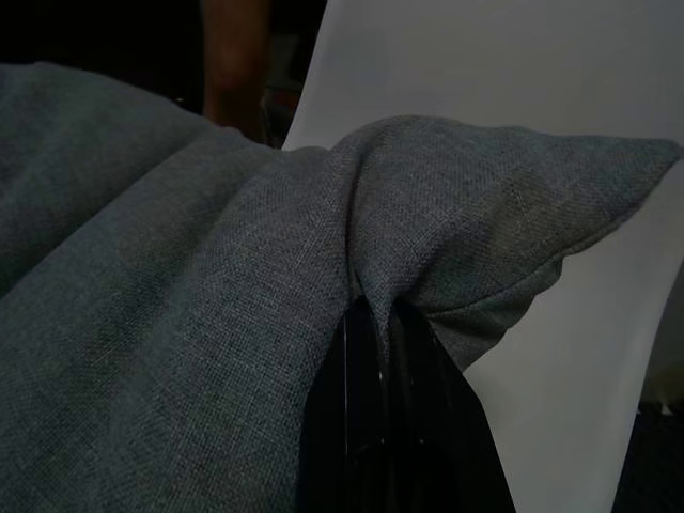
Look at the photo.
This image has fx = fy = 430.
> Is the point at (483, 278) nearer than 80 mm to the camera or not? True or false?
False
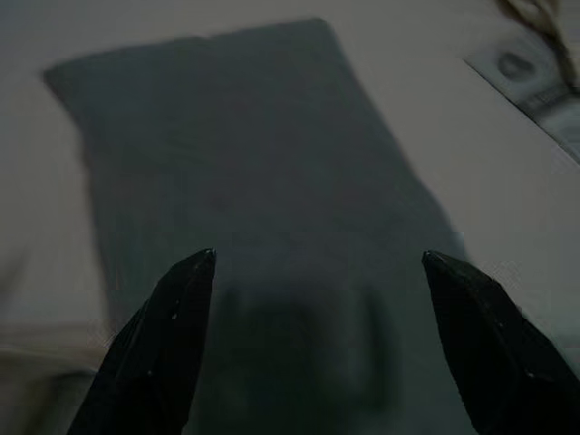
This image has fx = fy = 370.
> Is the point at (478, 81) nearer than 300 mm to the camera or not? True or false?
False
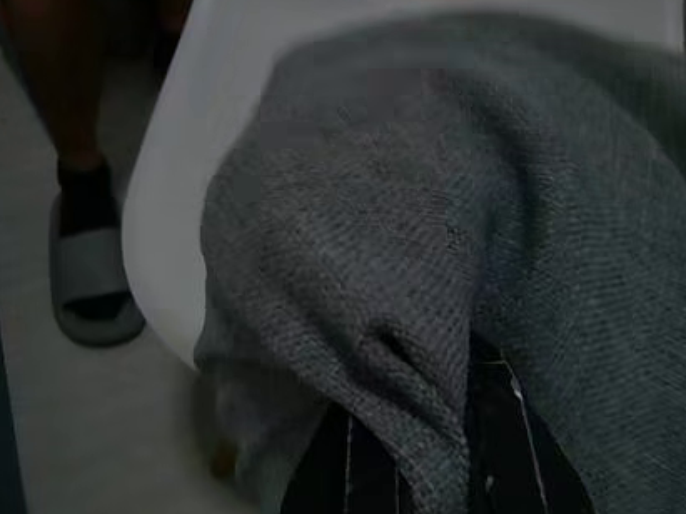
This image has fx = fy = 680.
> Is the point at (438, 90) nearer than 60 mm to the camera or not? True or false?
False
